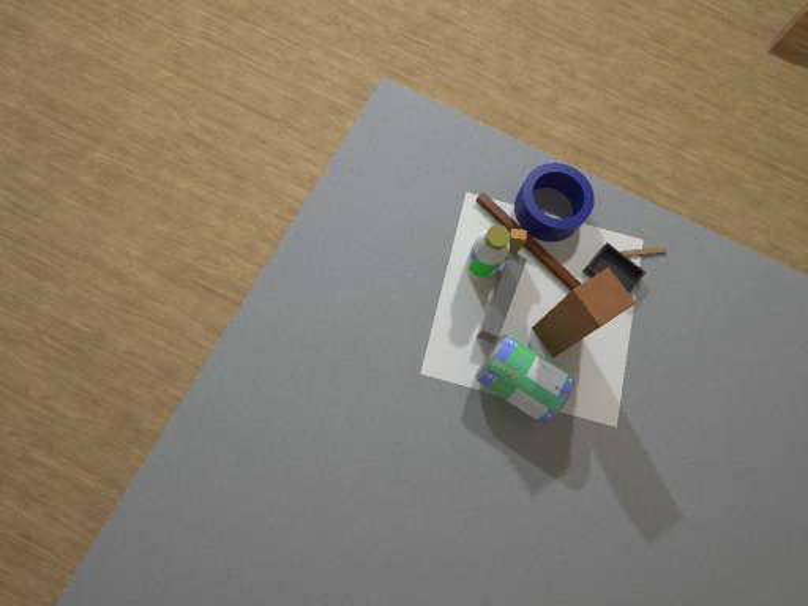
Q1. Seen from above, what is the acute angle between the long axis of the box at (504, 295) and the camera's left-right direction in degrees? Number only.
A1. 68

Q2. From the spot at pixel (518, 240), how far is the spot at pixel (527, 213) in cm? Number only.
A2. 5.5

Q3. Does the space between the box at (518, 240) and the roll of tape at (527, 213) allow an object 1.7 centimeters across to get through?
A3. Yes

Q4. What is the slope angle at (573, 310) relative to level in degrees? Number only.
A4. 90

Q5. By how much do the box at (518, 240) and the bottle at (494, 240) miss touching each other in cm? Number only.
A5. 1.2

